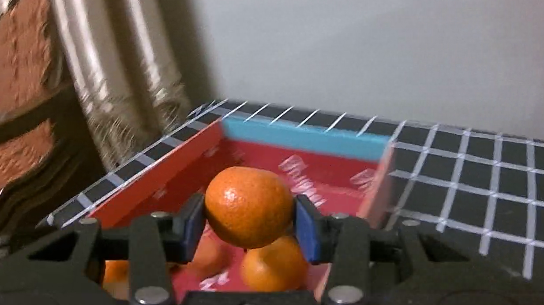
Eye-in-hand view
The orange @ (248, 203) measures 0.033 m across.
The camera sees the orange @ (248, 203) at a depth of 0.112 m.
